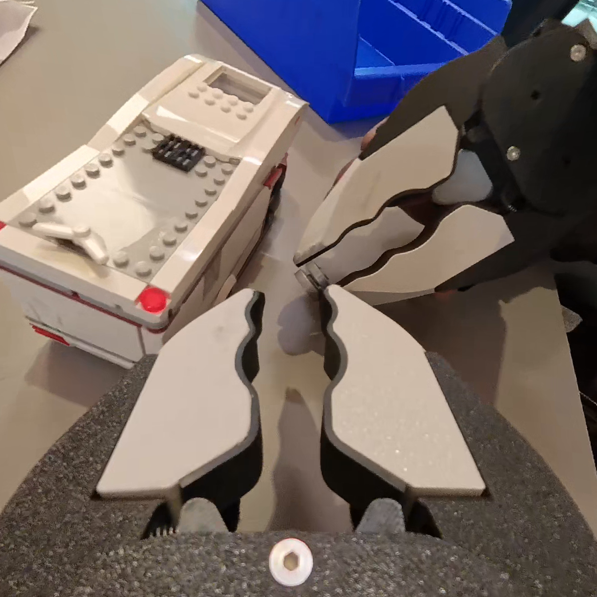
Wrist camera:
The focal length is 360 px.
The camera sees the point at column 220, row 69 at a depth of 193mm.
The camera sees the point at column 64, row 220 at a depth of 119mm.
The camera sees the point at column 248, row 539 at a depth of 50mm.
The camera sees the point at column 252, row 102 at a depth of 190mm.
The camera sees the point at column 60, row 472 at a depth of 62mm.
